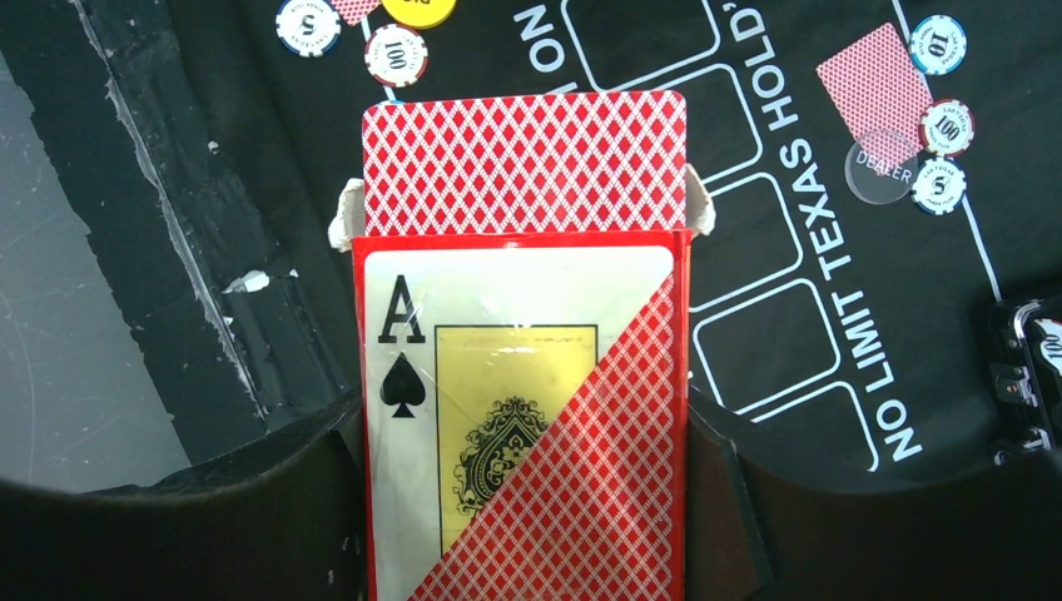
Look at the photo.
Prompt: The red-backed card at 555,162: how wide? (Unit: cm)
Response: 2.5

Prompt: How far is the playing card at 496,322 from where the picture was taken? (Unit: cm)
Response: 10.3

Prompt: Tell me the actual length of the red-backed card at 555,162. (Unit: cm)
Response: 6.2

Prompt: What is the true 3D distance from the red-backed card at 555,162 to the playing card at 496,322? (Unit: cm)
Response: 3.2

